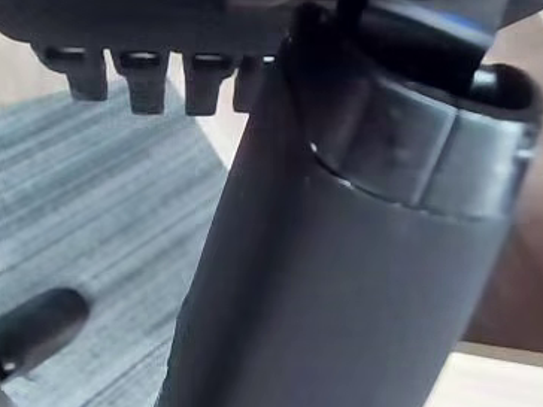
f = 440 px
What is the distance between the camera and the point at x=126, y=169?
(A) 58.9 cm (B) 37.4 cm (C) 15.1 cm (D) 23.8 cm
A
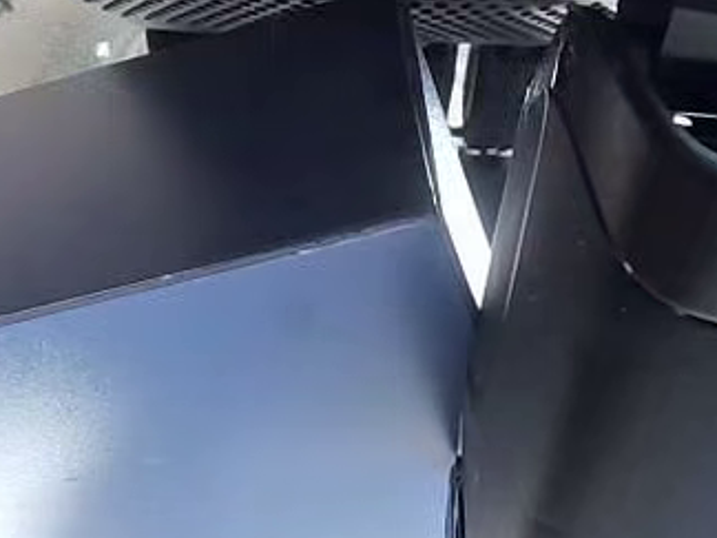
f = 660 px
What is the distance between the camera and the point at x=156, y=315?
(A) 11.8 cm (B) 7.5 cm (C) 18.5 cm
B
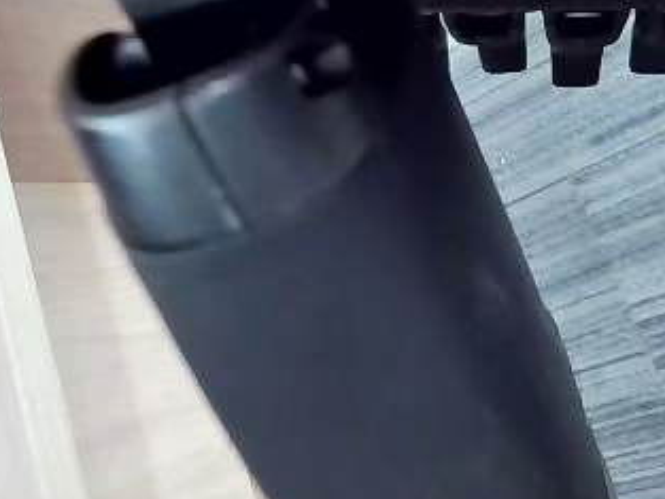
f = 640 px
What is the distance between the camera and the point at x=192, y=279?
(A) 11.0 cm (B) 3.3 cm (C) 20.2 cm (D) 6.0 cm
D
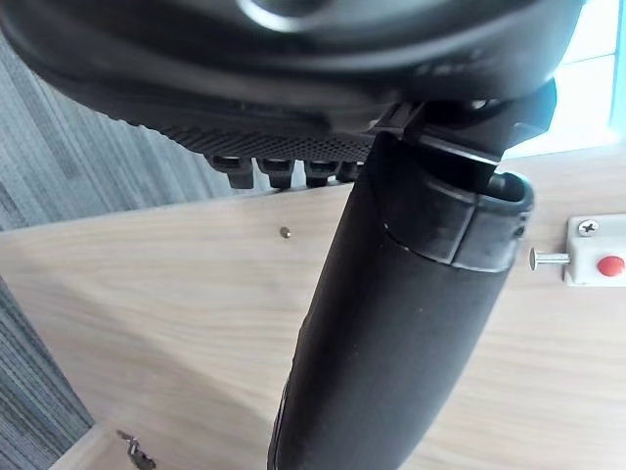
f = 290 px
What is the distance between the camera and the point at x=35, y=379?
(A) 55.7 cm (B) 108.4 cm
A
